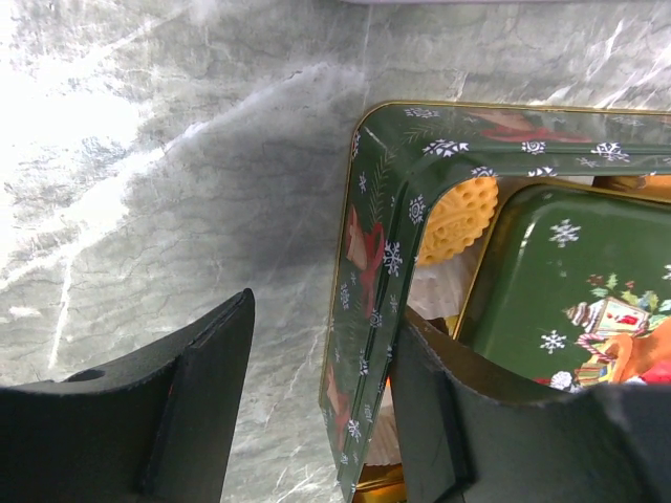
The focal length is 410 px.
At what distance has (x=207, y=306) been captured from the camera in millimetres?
165

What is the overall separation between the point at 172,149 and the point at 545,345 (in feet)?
0.565

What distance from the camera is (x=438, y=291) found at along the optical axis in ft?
0.617

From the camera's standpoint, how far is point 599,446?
0.036 metres

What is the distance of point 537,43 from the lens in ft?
0.441

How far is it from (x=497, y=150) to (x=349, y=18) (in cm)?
5.7

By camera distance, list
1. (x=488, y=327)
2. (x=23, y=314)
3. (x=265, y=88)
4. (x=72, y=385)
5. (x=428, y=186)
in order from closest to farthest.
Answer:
(x=72, y=385)
(x=428, y=186)
(x=265, y=88)
(x=23, y=314)
(x=488, y=327)

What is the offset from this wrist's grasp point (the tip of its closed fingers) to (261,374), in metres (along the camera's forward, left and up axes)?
(0.048, 0.029, -0.040)

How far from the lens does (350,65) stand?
0.409ft

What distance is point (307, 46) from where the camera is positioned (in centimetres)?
11.9

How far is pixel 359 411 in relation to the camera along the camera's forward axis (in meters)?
0.160

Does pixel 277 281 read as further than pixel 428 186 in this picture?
Yes

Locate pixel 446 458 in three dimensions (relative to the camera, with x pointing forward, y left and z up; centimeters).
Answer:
(7.1, -1.9, -3.5)

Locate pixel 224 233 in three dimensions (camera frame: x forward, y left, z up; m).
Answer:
(0.148, 0.039, 0.008)

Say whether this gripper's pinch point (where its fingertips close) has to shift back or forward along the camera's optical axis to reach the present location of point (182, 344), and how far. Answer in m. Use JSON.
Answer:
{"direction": "back", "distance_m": 0.055}

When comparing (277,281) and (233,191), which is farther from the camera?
(277,281)

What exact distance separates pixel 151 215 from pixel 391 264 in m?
0.081

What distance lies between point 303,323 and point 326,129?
87 mm

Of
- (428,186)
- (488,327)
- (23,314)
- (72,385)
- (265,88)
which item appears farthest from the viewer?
(488,327)

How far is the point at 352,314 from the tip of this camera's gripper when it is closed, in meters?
0.015

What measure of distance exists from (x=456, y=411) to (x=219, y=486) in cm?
7.9

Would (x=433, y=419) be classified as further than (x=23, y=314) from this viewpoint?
No

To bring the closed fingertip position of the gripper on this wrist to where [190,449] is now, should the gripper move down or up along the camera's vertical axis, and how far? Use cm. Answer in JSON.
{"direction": "down", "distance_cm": 2.4}

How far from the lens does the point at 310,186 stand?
5.71 inches

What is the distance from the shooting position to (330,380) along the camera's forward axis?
19.3cm

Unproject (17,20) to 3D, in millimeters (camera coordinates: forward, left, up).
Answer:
(100, 78, 57)

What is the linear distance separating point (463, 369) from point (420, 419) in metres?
0.018
